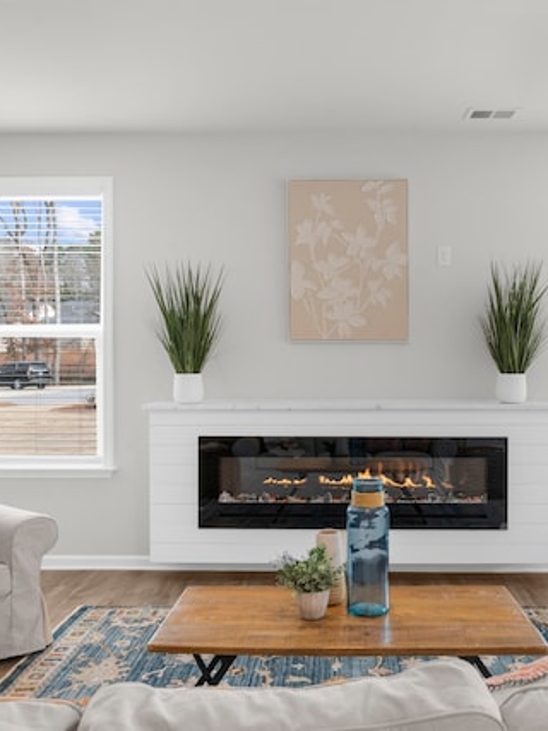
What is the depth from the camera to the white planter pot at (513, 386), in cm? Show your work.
Edge pixels: (495, 388), (528, 388)
Real span across the view ~ 19.2 cm
Apparent span = 528 - 495 = 33 px
Focal length ~ 750 px
Depth = focal length * real span / apparent span = 750 * 19.2 / 33 = 436.4 cm
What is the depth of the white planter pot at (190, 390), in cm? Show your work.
Edge pixels: (172, 388), (204, 389)
Real span across the view ~ 19.2 cm
Apparent span = sqrt((204 - 172)**2 + (389 - 388)**2) = 32 px
Depth = focal length * real span / apparent span = 750 * 19.2 / 32 = 450.0 cm
